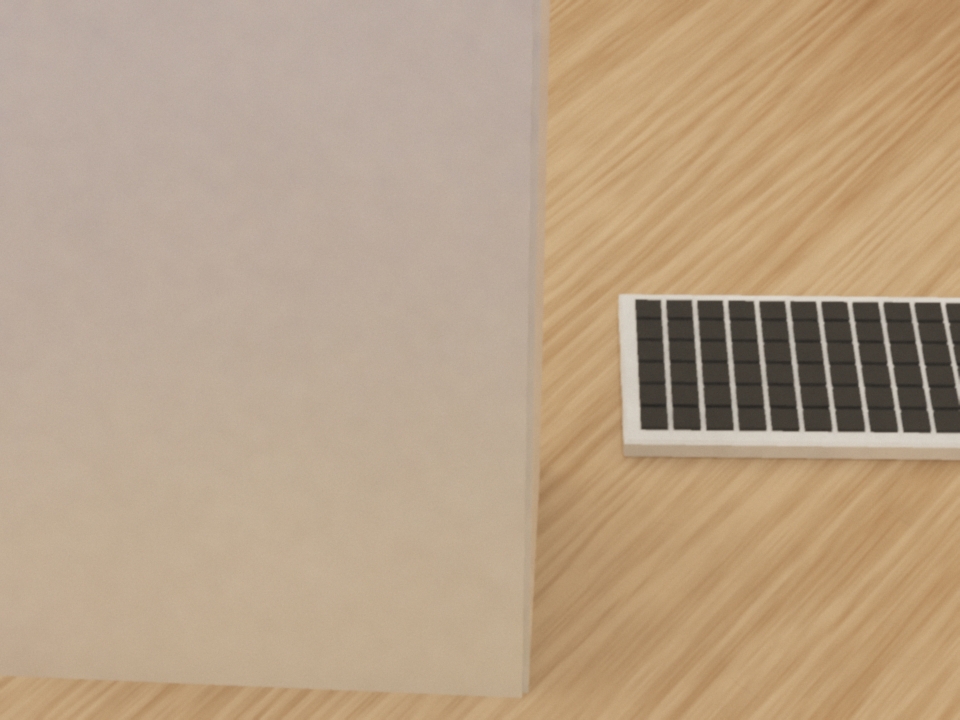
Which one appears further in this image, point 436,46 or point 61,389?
point 61,389

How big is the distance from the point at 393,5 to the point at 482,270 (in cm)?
14.4

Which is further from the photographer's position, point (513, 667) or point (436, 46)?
point (513, 667)

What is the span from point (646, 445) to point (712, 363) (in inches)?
3.09

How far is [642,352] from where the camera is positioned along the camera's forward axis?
1.424 m

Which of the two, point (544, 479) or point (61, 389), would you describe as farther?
point (544, 479)

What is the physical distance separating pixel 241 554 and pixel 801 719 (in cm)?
30.6

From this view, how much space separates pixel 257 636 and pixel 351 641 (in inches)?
1.92

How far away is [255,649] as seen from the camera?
124.0 cm

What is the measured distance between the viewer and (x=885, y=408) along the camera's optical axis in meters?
1.392

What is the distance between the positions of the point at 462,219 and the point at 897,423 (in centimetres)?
43.9

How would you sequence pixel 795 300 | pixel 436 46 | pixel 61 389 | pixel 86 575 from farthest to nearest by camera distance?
1. pixel 795 300
2. pixel 86 575
3. pixel 61 389
4. pixel 436 46

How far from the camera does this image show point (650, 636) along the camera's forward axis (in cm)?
128.5

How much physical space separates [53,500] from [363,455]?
0.523ft

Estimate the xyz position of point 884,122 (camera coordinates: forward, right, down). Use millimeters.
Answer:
(1616, 275, -161)

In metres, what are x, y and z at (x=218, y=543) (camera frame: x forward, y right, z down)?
(1.185, -0.130, 0.091)

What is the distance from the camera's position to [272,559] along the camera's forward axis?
46.89 inches

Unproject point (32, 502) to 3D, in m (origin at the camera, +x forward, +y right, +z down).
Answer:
(1.172, -0.220, 0.070)

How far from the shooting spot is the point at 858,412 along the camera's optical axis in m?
1.387

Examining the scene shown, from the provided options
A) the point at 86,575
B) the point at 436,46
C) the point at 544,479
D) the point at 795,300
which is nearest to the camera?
the point at 436,46

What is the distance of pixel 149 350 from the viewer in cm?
109.7

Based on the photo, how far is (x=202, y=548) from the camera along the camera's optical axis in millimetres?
1188

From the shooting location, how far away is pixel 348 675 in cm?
125.0
